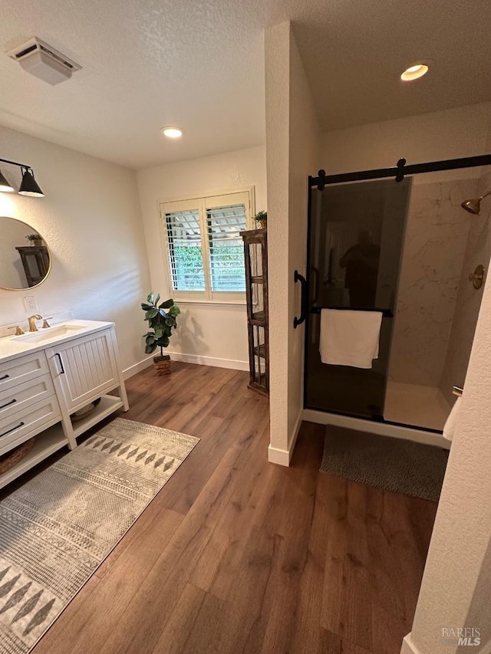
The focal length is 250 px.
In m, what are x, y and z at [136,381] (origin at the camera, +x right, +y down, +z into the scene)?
(-1.31, 0.65, 3.04)

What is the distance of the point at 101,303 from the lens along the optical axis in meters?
2.77

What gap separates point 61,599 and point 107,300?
2.40 meters

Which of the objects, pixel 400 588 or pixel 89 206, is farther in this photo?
pixel 89 206

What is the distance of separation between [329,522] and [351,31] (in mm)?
2468

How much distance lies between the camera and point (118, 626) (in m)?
1.00

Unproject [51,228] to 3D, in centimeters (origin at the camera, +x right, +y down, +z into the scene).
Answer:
(-174, -88, 226)

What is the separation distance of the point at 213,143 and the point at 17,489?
3.12 metres

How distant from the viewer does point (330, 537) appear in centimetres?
128

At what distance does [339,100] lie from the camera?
179cm

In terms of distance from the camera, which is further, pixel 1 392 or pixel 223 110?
pixel 223 110

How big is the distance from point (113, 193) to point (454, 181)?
129 inches

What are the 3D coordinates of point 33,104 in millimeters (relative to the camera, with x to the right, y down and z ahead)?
(-1394, -1462, 1659)

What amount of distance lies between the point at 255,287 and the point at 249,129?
53.4 inches

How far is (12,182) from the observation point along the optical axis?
1984 mm

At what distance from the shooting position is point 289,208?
1339 mm

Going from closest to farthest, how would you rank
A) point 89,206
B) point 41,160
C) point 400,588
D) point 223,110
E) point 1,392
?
point 400,588
point 1,392
point 223,110
point 41,160
point 89,206

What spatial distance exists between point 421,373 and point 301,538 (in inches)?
77.9

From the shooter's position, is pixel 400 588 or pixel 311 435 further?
pixel 311 435

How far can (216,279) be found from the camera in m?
3.04

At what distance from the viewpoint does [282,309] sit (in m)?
1.47

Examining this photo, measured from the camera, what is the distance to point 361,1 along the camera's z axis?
1.06 metres

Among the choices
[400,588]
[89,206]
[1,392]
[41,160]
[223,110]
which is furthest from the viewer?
[89,206]
